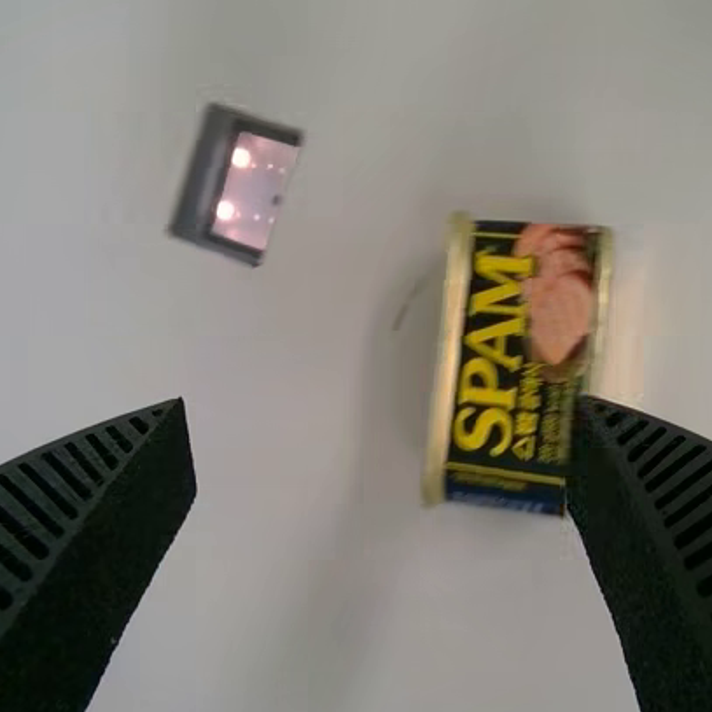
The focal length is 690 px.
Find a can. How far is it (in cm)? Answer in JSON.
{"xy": [527, 284], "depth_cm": 21.2}
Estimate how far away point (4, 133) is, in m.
0.34
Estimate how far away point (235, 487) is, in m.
0.31
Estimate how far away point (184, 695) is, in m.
0.32
